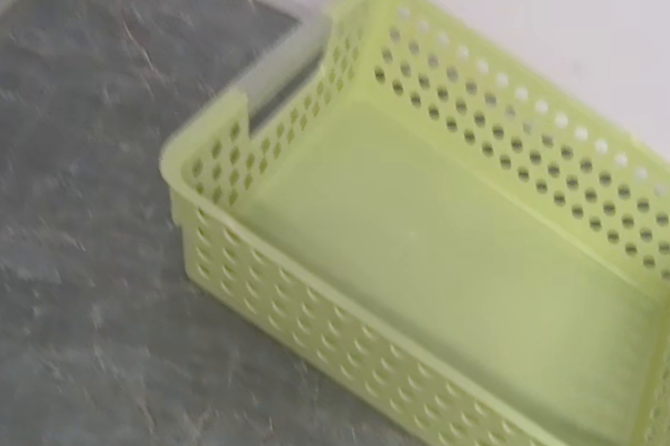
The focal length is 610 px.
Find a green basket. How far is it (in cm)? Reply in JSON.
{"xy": [405, 375], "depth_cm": 28.4}
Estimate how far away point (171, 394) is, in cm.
30.1
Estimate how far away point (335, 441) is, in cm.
31.5
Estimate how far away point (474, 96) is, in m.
0.400
